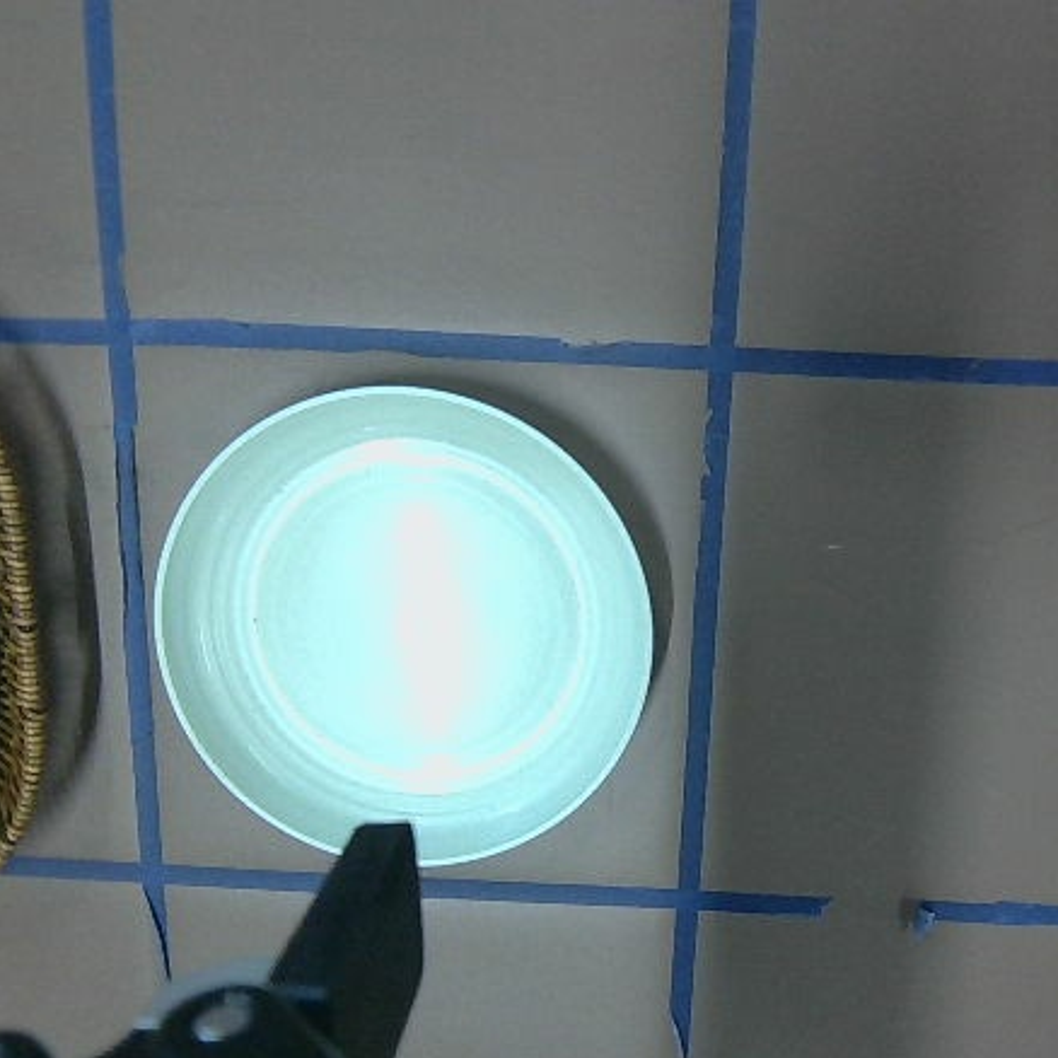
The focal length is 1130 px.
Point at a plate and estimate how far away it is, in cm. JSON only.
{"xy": [404, 629], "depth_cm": 46.6}
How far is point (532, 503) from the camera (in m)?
0.448
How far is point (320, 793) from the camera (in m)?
0.475
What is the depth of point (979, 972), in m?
0.509
